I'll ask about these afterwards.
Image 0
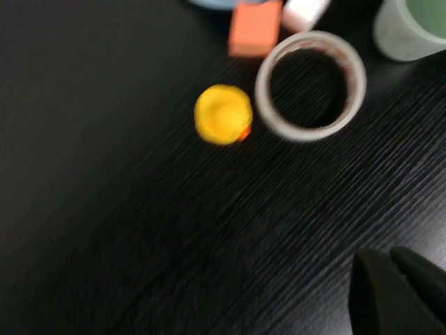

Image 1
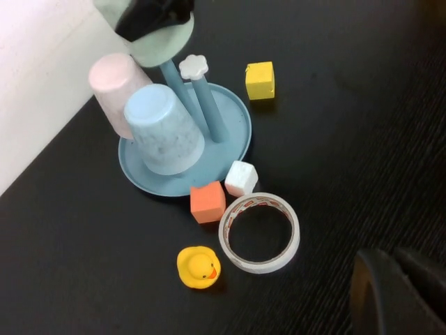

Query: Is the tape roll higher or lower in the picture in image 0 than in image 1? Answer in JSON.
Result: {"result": "higher"}
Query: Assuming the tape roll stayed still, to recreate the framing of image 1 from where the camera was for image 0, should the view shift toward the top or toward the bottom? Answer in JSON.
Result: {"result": "toward the top"}
